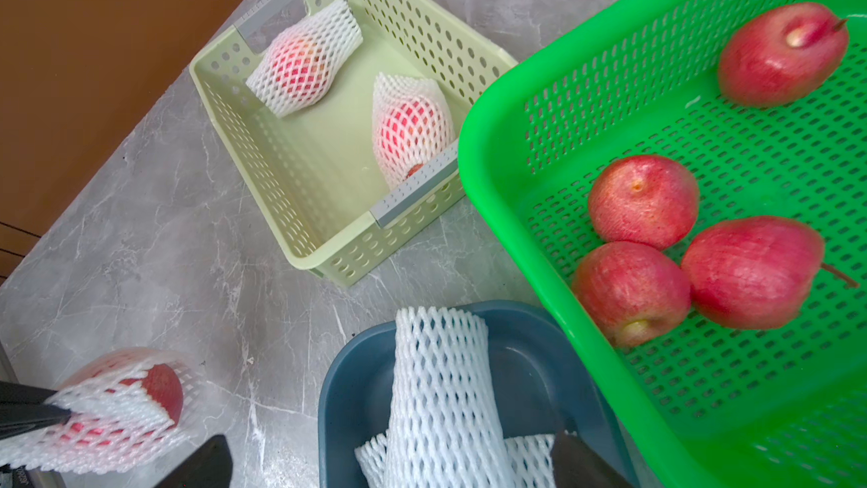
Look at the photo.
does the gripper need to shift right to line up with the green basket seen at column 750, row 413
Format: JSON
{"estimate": true}
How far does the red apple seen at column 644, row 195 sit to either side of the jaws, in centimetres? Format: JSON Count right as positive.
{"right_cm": 15.6}
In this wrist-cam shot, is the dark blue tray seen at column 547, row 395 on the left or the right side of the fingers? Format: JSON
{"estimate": "right"}
